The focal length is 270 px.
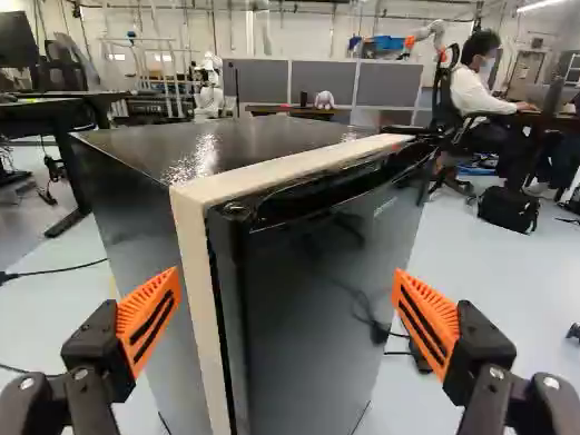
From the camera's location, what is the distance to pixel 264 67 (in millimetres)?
3214

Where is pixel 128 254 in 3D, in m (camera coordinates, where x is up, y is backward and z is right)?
(-0.051, -0.366, -0.224)

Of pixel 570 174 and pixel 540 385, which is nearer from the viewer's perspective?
pixel 540 385

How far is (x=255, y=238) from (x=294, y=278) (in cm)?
6.9

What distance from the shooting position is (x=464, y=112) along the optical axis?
2096 millimetres

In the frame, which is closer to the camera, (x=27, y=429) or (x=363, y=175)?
(x=27, y=429)

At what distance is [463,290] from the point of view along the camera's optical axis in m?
1.314

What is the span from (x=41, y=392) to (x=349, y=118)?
12.469ft

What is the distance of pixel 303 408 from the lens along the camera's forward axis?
352 millimetres

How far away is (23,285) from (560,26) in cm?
923.4

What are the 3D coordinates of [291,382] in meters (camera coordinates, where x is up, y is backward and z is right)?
(-0.181, -0.294, 0.001)

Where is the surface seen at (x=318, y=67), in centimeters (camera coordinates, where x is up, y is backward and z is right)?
(188.7, -330.9, 36.0)

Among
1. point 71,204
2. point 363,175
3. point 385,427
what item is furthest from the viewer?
point 71,204

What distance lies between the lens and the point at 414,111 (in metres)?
3.623

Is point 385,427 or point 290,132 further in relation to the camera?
point 385,427

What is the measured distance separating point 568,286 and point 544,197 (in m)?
1.614

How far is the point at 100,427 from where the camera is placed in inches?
3.35

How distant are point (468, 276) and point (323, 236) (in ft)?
5.002

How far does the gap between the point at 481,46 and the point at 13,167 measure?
4374mm

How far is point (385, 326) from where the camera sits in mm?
581

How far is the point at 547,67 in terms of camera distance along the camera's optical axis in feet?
18.920

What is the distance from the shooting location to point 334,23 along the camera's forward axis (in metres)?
5.980

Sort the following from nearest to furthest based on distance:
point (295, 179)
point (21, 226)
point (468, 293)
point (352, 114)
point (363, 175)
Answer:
point (295, 179), point (363, 175), point (468, 293), point (21, 226), point (352, 114)
